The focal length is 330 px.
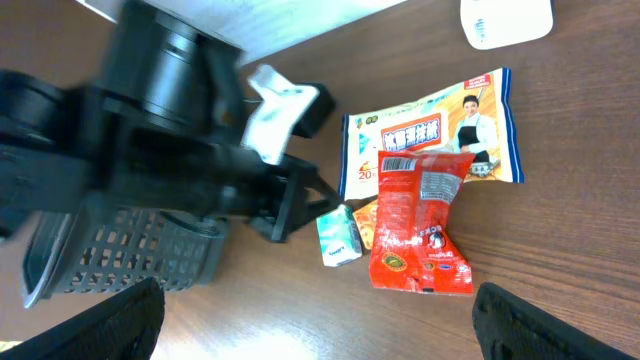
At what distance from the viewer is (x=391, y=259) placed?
0.361 metres

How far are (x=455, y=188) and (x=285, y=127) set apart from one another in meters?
0.204

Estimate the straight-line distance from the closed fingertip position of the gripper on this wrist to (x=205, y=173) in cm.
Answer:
14.9

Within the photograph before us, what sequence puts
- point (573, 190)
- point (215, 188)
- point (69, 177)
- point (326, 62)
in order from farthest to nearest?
point (326, 62), point (573, 190), point (215, 188), point (69, 177)

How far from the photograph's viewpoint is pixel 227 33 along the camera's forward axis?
0.783 m

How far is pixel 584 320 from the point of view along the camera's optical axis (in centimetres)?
27.2

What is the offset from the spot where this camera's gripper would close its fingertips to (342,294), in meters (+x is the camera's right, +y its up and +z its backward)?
(0.035, -0.122, -0.347)

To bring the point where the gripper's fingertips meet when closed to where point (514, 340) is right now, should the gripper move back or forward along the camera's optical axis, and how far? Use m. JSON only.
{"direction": "back", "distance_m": 0.018}

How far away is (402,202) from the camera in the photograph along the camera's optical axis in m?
0.361

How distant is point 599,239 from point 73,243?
0.625 metres

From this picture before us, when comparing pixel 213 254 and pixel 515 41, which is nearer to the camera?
pixel 515 41

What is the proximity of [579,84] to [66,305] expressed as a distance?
3.523ft

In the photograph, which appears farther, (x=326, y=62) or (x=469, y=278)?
(x=326, y=62)

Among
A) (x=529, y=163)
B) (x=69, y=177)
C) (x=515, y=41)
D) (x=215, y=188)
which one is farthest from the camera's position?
(x=515, y=41)

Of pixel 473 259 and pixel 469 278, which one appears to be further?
pixel 473 259

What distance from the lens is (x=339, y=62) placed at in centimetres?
61.7

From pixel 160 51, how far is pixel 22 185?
9.4 cm

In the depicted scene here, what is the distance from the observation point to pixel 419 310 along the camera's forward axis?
1.200ft

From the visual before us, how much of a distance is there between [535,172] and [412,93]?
0.669ft

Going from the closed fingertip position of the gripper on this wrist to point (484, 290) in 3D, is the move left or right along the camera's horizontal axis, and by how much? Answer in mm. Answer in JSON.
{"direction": "right", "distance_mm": 47}

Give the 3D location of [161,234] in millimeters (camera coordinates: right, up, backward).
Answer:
(-272, -96, -566)

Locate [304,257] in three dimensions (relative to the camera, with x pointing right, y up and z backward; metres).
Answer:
(-0.020, -0.122, -0.510)

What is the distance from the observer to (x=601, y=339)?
26.2 cm

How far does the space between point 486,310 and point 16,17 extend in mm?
1039

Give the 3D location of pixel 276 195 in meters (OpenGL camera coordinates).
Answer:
(-0.031, -0.012, -0.247)

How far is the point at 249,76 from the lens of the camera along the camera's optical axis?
0.854 metres

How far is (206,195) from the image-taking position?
0.222 m
